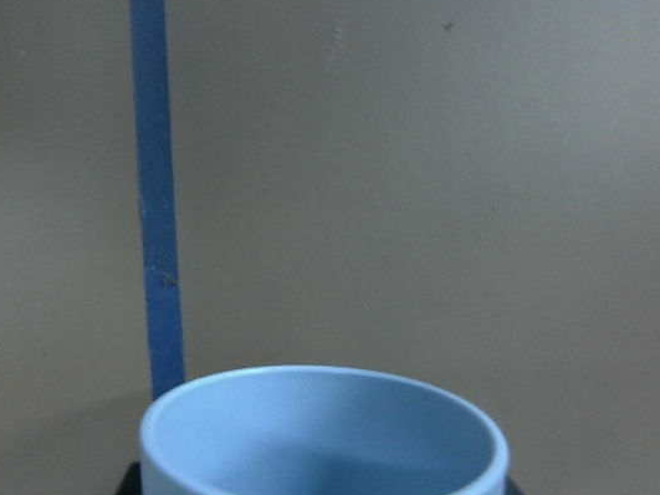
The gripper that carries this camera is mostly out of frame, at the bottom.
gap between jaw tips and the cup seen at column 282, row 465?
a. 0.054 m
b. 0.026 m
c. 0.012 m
c
